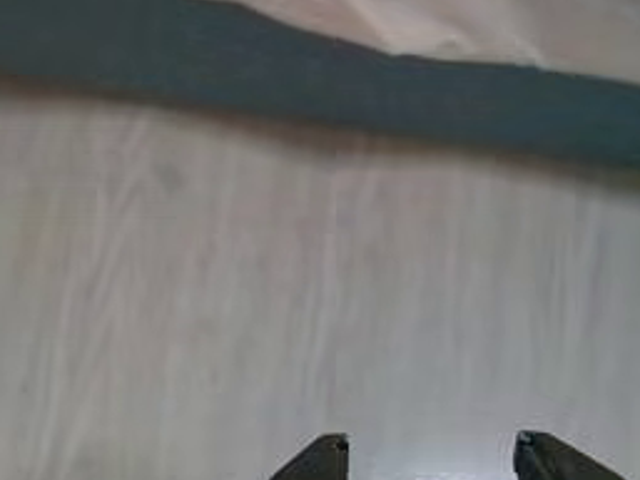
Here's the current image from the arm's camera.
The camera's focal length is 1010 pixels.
(1) how far away is pixel x=118, y=197 from the camera in this shot
Measure in meters. Leave out the unit.
Solution: 0.768
(2) What distance is pixel x=633, y=90 from the camera at in meters? Leave out the unit.
Solution: 0.647
(3) what's the real distance pixel x=3, y=212 to pixel x=6, y=359
Measure in meters. Leave out the unit.
Solution: 0.113
(4) Out of pixel x=232, y=187 and pixel x=260, y=6, which one is the farther away?
Solution: pixel x=232, y=187
(5) From pixel x=633, y=90, how far is pixel x=118, y=197 in meters? Leave out the unit.
Solution: 0.376
(6) How far away from the viewer does pixel x=260, y=157 sit in meters? Leave out the unit.
Solution: 0.774
(7) What distance is pixel x=6, y=359 from the camera at in meters? Leave out the unit.
Solution: 0.732
(8) Depth reading at pixel x=3, y=212 in meters? Leave out the unit.
Solution: 0.767
